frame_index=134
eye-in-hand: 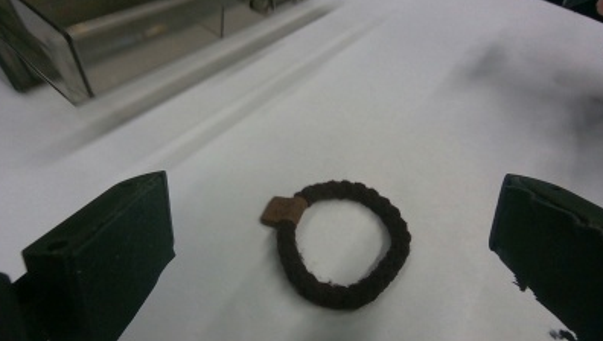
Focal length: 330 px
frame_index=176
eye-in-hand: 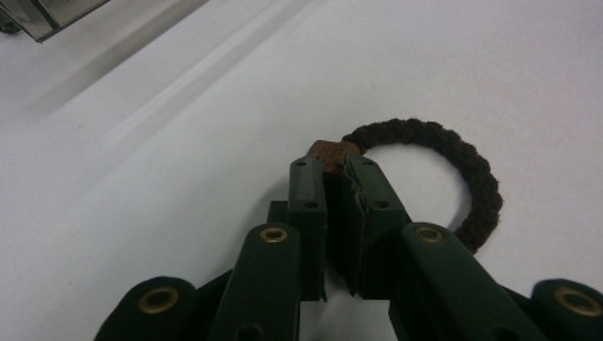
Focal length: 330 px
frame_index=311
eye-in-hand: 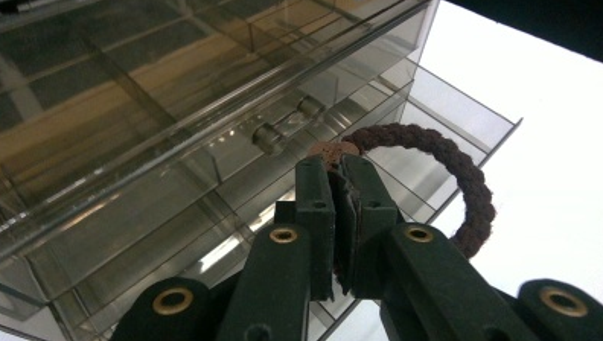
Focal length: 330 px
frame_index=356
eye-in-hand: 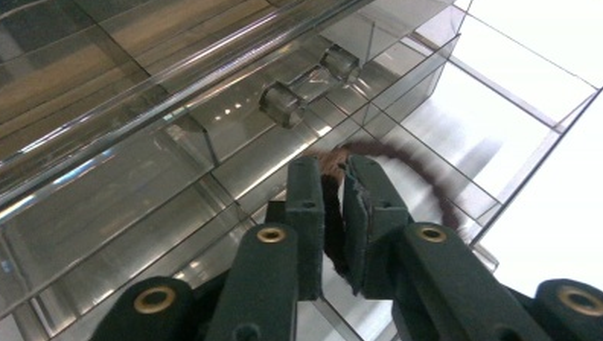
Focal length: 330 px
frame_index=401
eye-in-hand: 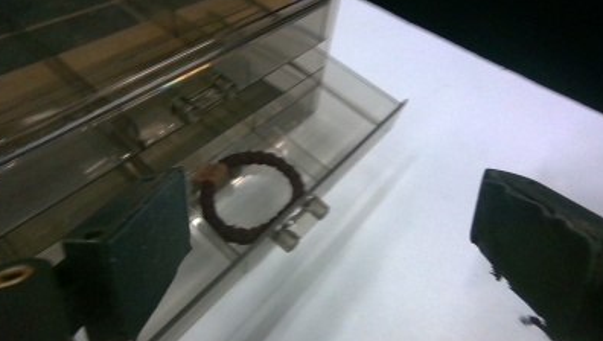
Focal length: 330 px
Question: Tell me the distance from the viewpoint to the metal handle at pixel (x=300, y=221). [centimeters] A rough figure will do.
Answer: 17 centimetres.

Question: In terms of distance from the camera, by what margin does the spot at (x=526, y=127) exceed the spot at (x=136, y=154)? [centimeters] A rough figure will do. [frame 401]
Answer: 16 centimetres.

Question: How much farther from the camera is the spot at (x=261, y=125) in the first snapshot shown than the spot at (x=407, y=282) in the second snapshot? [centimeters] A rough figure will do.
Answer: 12 centimetres.

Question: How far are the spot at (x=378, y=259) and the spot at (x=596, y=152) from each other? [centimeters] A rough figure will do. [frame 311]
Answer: 27 centimetres.

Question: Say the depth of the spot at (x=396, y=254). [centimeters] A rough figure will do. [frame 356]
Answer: 7 centimetres.

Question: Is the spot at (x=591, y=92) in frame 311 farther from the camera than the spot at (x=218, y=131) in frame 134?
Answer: Yes.

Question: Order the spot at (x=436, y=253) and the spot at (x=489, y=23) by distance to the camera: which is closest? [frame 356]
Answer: The spot at (x=436, y=253).

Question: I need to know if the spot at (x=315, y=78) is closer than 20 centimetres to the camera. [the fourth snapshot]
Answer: Yes.

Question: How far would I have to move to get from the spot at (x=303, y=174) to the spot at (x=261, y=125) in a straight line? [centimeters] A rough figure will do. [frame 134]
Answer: 4 centimetres.

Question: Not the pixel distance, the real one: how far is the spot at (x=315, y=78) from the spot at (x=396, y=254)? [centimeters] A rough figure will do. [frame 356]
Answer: 6 centimetres.

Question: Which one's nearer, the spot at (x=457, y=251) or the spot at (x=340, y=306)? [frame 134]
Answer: The spot at (x=340, y=306).

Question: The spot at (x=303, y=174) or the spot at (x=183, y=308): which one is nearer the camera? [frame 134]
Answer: The spot at (x=183, y=308).

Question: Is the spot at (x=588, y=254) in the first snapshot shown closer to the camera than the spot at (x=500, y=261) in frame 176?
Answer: Yes.

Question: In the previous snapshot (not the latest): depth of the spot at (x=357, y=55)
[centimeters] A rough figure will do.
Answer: 12 centimetres.

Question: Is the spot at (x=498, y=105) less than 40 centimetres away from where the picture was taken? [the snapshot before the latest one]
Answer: Yes.

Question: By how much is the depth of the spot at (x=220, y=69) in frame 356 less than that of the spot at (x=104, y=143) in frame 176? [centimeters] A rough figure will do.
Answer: 4 centimetres.

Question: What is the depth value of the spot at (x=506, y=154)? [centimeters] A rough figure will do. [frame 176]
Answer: 12 centimetres.

